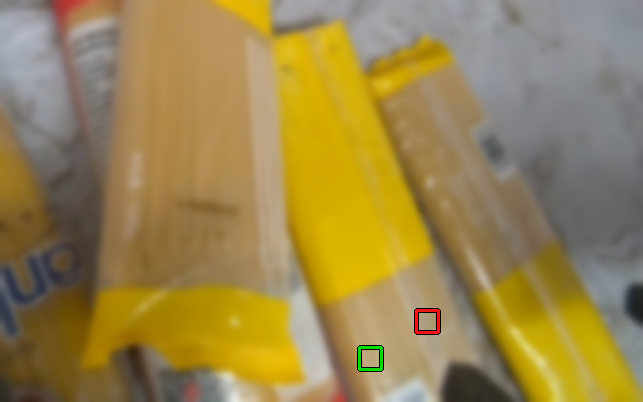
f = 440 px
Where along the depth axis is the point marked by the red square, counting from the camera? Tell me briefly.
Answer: Roughly 0.258 meters.
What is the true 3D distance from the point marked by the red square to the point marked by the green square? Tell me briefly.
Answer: About 0.040 meters, straight-line.
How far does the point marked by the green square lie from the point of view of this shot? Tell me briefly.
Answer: It's roughly 0.238 meters from the lens.
